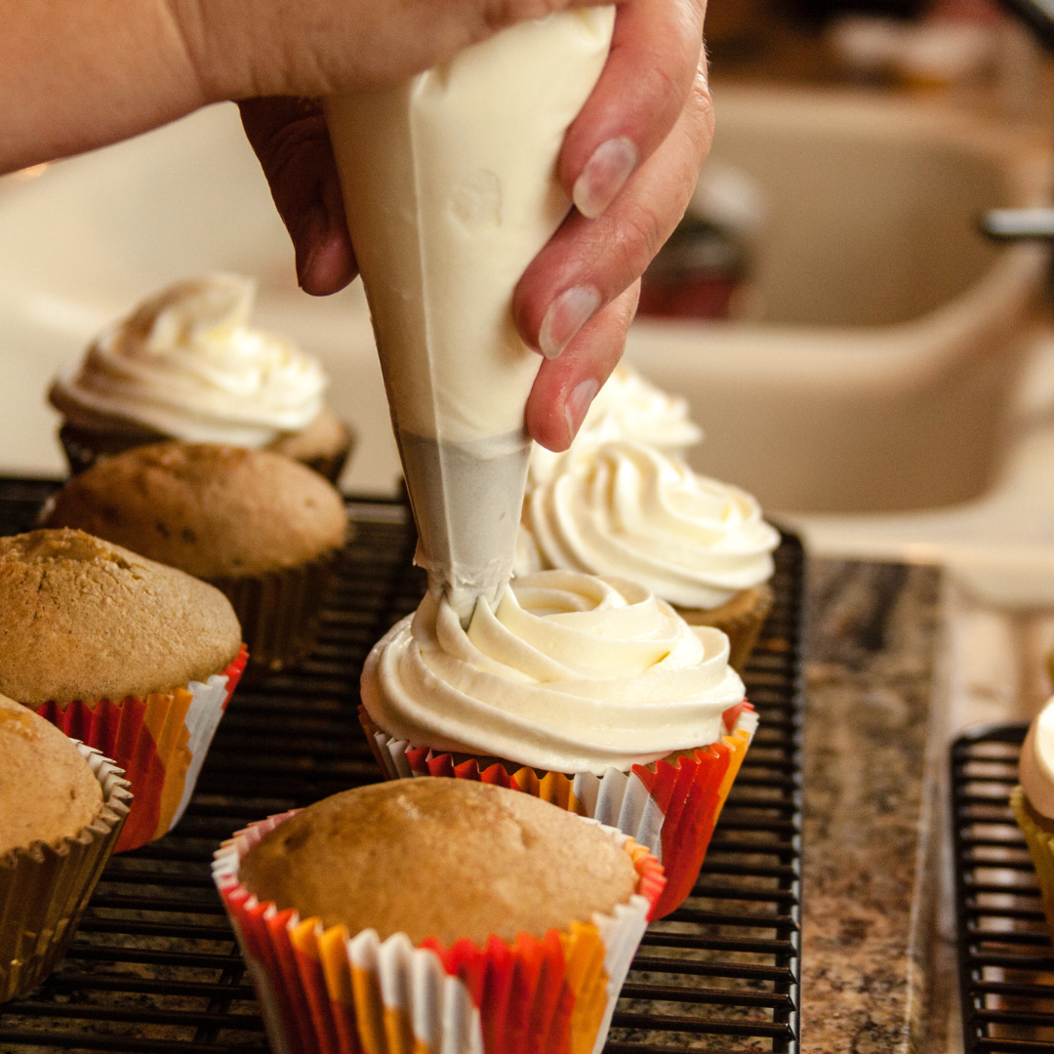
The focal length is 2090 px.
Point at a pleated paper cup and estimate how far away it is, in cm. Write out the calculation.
Pixel: (615, 795)
Endpoints: (374, 754), (722, 805)
Span in the image = √((722 − 374)² + (805 − 754)²) = 352 px
True span ≈ 6.5 cm
Distance from the camera = focal length × true span / span in the image = 2090 × 6.5 / 352 = 38.6 cm
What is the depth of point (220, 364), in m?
0.551
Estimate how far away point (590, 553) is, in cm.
44.4
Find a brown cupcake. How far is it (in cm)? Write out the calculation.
Pixel: (439, 862)
Endpoints: (247, 856), (635, 871)
Span in the image = √((635 − 247)² + (871 − 856)²) = 388 px
True span ≈ 6.2 cm
Distance from the camera = focal length × true span / span in the image = 2090 × 6.2 / 388 = 33.4 cm
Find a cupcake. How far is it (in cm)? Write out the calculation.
Pixel: (569, 708)
Endpoints: (370, 654), (743, 754)
Span in the image = √((743 − 370)² + (754 − 654)²) = 386 px
True span ≈ 7.1 cm
Distance from the camera = focal length × true span / span in the image = 2090 × 7.1 / 386 = 38.4 cm
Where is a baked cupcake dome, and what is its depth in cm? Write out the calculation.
Pixel: (222, 529)
Endpoints: (92, 468), (328, 580)
Span in the image = √((328 − 92)² + (580 − 468)²) = 261 px
True span ≈ 6.0 cm
Distance from the camera = focal length × true span / span in the image = 2090 × 6.0 / 261 = 48.0 cm
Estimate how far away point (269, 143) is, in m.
0.395
